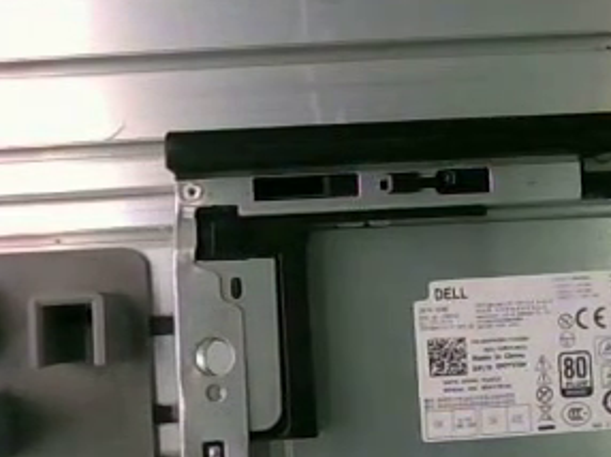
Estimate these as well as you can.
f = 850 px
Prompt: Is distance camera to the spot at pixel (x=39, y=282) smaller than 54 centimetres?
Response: yes

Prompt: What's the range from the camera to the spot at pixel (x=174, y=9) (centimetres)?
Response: 39.3 centimetres

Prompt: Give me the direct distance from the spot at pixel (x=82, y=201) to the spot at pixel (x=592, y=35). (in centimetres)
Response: 24.6 centimetres

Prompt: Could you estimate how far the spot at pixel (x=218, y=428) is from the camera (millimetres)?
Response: 209 millimetres

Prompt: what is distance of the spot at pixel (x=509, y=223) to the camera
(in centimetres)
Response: 22.4 centimetres

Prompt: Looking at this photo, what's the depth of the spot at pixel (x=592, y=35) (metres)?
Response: 0.391 metres

